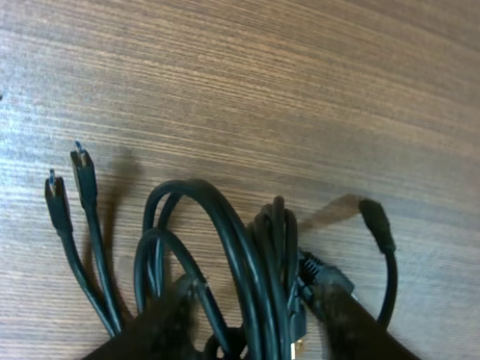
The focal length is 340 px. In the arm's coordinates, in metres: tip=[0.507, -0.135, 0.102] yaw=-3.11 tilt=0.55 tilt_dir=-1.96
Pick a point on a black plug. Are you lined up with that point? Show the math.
Black plug: pixel (55, 188)
Spot straight below the gripper: (240, 268)
Offset right in the image ≈ -0.083 m
Offset up in the image ≈ 0.028 m
Image right, in the arm's axes = (cos(yaw), sin(yaw)) = (cos(-3.11), sin(-3.11)) = (-1.000, -0.032)
Image up, in the arm's axes = (-sin(yaw), cos(yaw)) = (0.032, -1.000)
Move = offset right × image right + offset up × image up = -0.083 × (-1.000, -0.032) + 0.028 × (0.032, -1.000) = (0.084, -0.025) m
Target = tip + move = (0.507, -0.135) + (0.084, -0.025) = (0.591, -0.160) m
Distance to move = √(0.084² + (-0.025)²) = 0.088 m
Lined up (within 0.02 m)? 0.088 ≥ 0.02, so no
